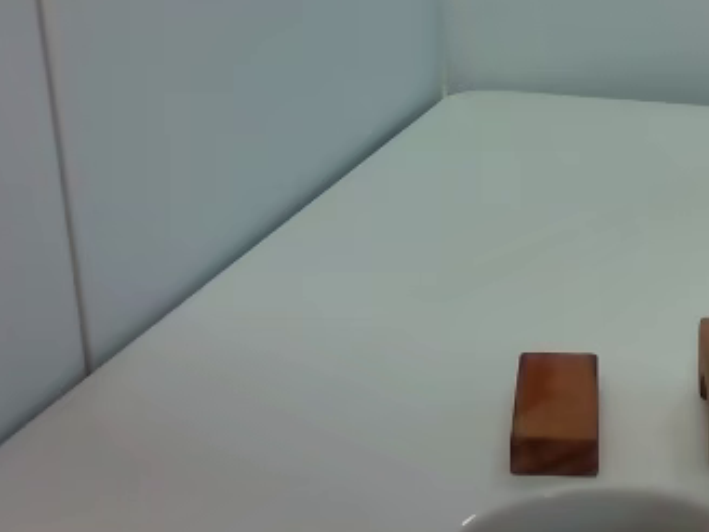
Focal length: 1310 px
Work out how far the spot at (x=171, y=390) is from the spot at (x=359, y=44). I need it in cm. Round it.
Approximately 27 centimeters
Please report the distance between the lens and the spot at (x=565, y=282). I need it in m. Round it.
Approximately 0.58 meters
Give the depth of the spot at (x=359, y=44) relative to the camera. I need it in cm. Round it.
Approximately 72 centimeters
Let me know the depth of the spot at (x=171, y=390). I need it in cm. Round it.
Approximately 52 centimeters
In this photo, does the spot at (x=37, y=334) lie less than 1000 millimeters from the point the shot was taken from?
Yes
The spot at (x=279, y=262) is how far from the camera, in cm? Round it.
Approximately 62 centimeters
